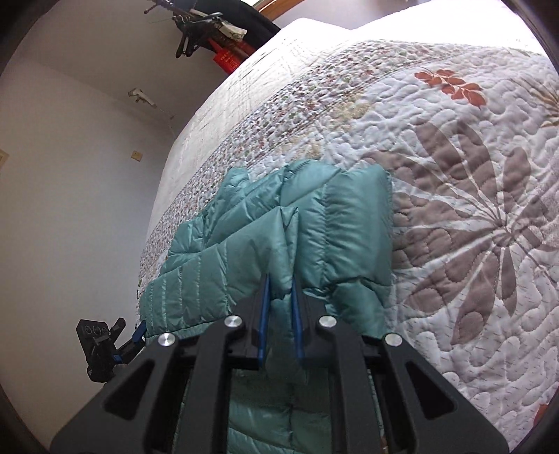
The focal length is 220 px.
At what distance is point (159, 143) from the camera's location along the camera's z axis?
153.3 centimetres

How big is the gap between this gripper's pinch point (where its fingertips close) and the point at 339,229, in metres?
0.050

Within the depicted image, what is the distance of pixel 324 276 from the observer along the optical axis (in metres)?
0.131

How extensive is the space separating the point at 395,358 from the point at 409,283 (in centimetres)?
9.1

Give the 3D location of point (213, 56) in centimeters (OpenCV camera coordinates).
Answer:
(-51.9, -132.2, 119.3)

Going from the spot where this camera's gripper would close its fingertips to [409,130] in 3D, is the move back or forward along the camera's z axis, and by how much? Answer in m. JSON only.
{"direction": "forward", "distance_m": 0.031}

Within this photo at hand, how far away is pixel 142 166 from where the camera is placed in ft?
4.430

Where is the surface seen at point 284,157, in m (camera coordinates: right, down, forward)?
(0.004, -0.093, 0.270)

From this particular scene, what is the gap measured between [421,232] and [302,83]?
1.059 feet

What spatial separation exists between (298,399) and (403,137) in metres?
0.256

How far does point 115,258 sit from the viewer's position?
101.0 cm

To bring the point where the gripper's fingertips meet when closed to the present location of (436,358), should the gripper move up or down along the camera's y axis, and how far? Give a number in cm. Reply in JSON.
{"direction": "down", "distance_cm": 5.0}

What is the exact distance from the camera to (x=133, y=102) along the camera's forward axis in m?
1.306

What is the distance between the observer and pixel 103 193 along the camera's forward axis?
1050mm

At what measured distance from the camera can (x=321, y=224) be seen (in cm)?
14.2

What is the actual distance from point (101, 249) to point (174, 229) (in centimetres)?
92.3

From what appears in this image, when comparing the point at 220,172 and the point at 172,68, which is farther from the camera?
the point at 172,68

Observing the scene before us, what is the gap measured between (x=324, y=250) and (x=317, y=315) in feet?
0.186

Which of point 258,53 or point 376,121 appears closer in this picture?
point 376,121

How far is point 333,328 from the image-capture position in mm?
72

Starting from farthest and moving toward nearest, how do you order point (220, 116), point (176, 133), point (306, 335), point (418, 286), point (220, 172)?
point (176, 133)
point (220, 116)
point (220, 172)
point (418, 286)
point (306, 335)

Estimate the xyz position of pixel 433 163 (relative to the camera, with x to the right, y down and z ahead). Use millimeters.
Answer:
(126, -54, 139)

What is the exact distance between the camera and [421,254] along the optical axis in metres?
0.130

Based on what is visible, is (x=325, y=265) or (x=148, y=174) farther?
(x=148, y=174)

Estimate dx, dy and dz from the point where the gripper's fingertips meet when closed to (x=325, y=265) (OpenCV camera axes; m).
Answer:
(0.026, -0.013, 0.003)

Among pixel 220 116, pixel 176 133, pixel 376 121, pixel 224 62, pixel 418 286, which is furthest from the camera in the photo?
pixel 176 133

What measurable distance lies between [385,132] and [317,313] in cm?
18.3
